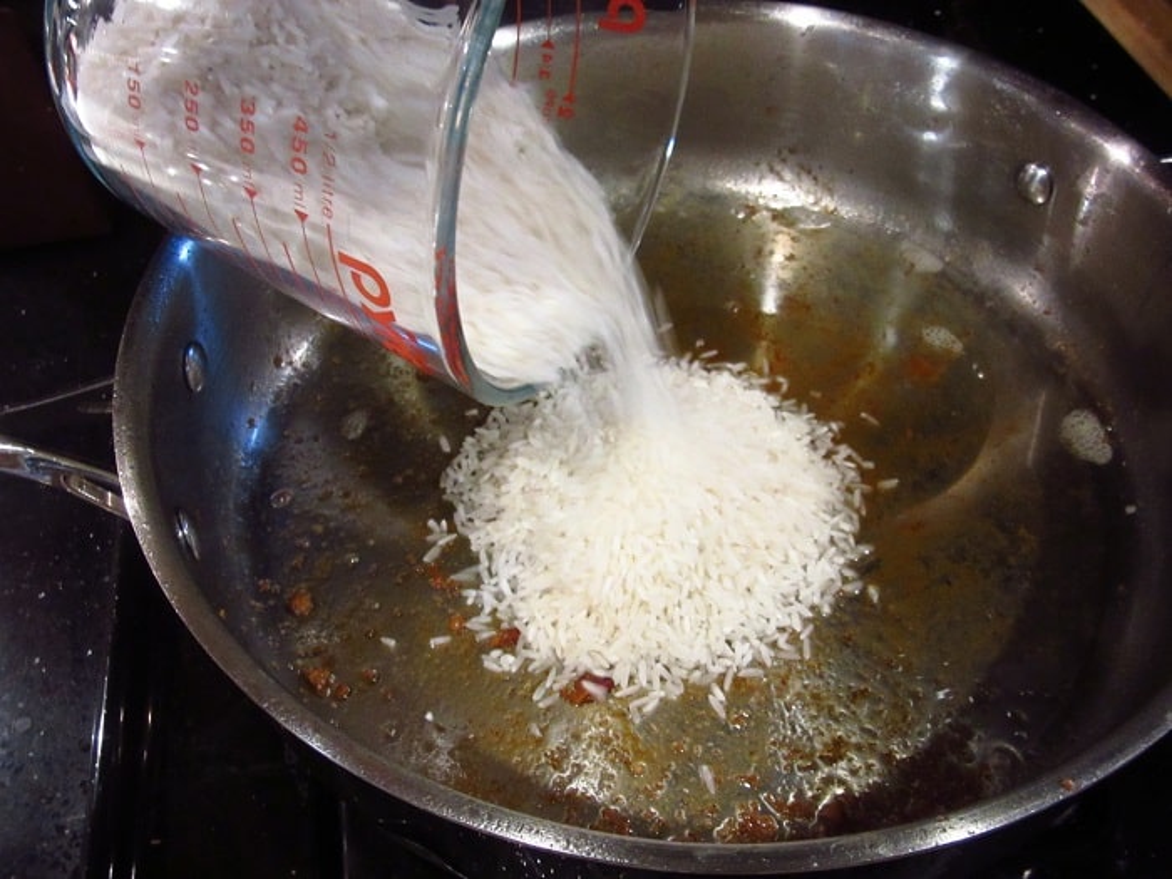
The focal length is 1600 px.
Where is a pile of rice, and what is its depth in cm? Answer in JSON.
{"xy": [657, 531], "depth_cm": 46.4}
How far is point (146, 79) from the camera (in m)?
0.387
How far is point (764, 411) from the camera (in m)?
0.498
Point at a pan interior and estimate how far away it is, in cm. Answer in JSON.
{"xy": [873, 660], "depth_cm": 44.8}
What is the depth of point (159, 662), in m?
0.451
